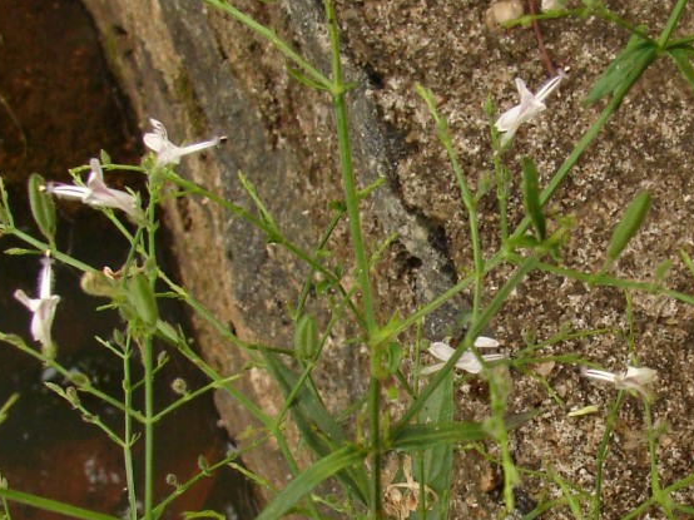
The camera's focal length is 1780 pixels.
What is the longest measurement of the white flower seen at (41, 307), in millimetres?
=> 18mm
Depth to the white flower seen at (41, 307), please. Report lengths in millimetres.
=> 323mm
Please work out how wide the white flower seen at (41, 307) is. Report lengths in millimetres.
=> 8mm
